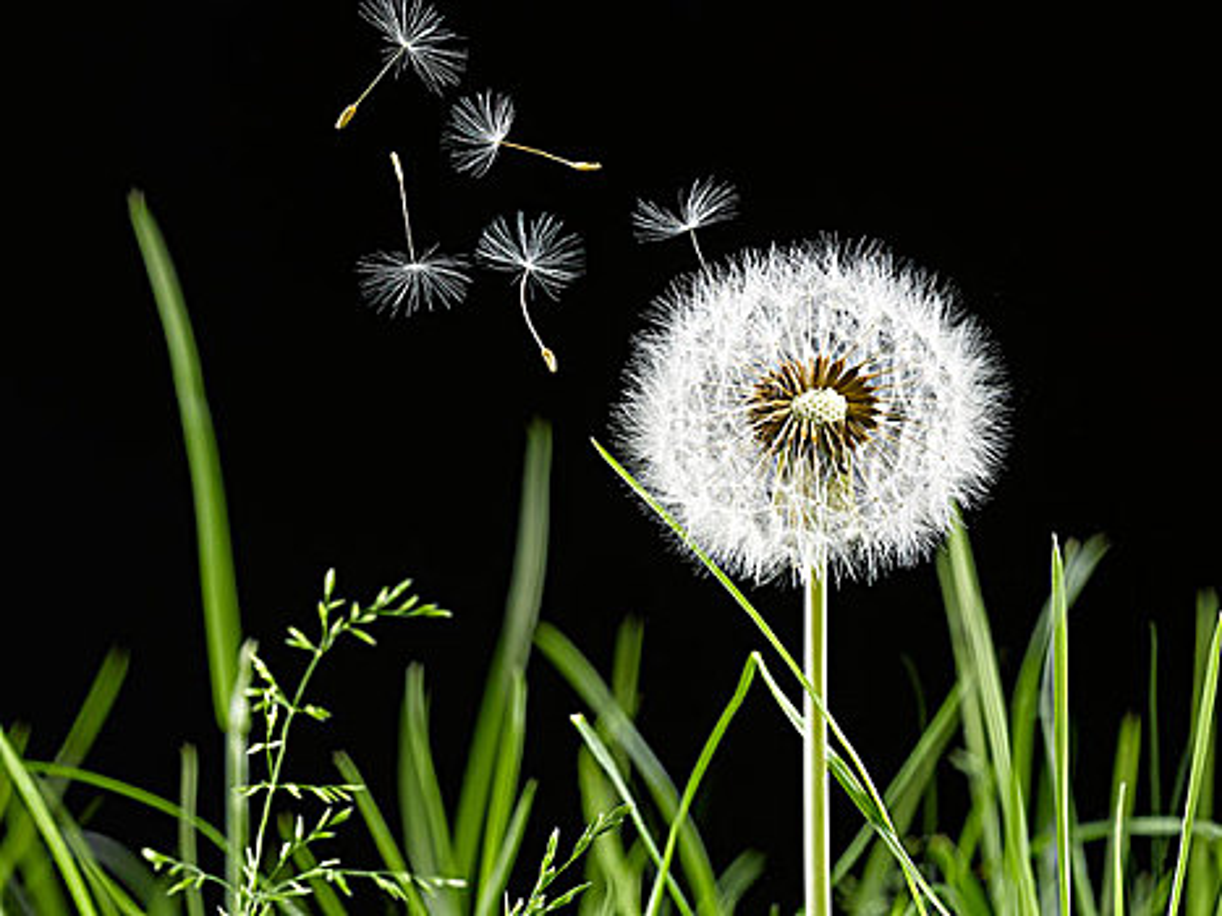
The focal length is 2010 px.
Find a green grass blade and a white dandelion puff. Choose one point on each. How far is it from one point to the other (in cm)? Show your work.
Green grass blade: at (197, 459), depth ≈ 24.6 cm
White dandelion puff: at (812, 412), depth ≈ 22.2 cm
Gap across the image ≈ 7.3 cm
Depth gap = 24.6 − 22.2 = 2.4 cm
Distance = √(gap across the image² + depth gap²) = √(7.3² + 2.4²) = 7.7 cm
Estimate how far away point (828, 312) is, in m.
0.236
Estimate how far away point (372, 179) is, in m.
0.290
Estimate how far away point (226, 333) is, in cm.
29.1
